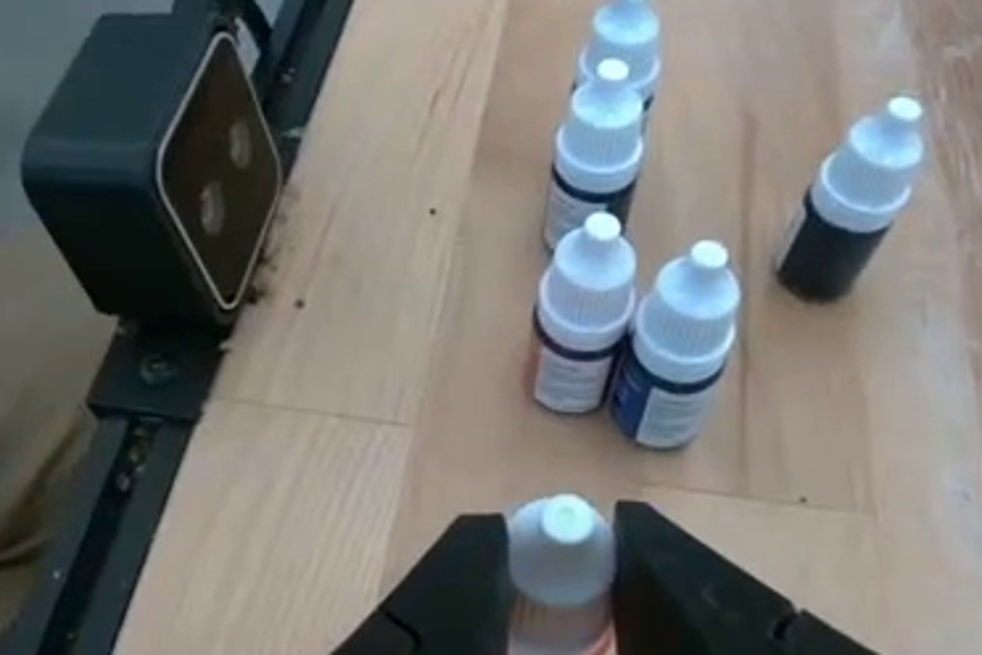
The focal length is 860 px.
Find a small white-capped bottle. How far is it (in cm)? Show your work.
Position in the image: (584, 302)
Edge pixels: (537, 297), (628, 327)
Size in the image = sqrt((628 - 537)^2 + (327 - 297)^2) = 96 px
Real size ≈ 1.7 cm
Depth = focal length * real size / size in the image = 860 * 1.7 / 96 = 15.2 cm
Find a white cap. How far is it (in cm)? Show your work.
Position in the image: (867, 178)
Edge pixels: (845, 140), (910, 190)
Size in the image = sqrt((910 - 845)^2 + (190 - 140)^2) = 82 px
Real size ≈ 1.6 cm
Depth = focal length * real size / size in the image = 860 * 1.6 / 82 = 16.8 cm
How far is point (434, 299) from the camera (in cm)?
19.4
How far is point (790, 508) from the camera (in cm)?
16.9
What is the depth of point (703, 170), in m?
0.217
